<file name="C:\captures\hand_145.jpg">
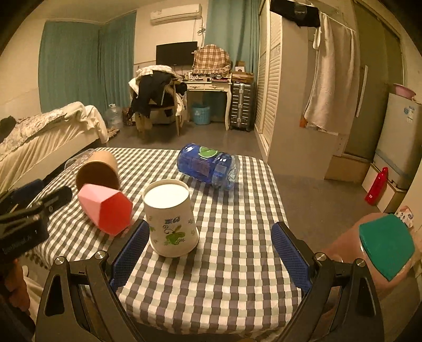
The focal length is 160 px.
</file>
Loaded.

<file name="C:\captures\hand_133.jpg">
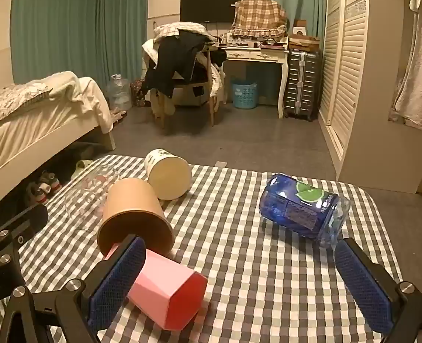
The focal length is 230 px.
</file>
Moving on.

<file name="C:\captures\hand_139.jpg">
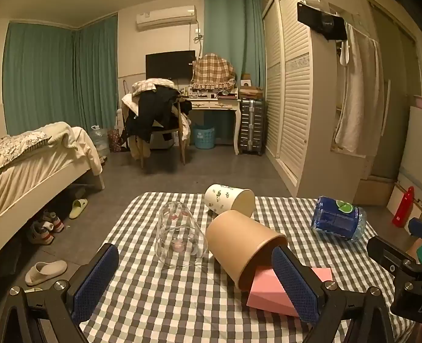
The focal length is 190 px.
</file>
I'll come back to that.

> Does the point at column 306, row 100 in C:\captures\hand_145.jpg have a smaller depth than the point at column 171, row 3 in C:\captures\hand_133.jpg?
Yes.
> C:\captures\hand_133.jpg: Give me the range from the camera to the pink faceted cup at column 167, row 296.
Around 15.9 centimetres.
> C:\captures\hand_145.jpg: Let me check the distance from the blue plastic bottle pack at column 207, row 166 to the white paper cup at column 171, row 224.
Around 14.0 centimetres.
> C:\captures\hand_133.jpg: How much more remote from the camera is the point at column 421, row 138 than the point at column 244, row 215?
Around 55.7 centimetres.
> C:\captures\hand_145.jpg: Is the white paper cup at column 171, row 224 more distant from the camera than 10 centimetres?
Yes.
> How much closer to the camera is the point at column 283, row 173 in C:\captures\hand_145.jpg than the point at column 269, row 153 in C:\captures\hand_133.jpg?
27.1 centimetres.
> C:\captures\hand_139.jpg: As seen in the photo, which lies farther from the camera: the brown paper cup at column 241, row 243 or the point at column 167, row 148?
The point at column 167, row 148.
